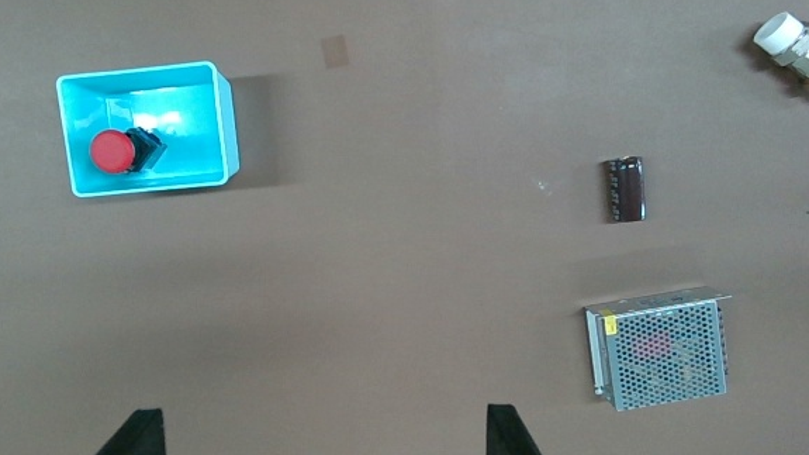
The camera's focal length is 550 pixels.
width of the red button?
=> 1.5 inches
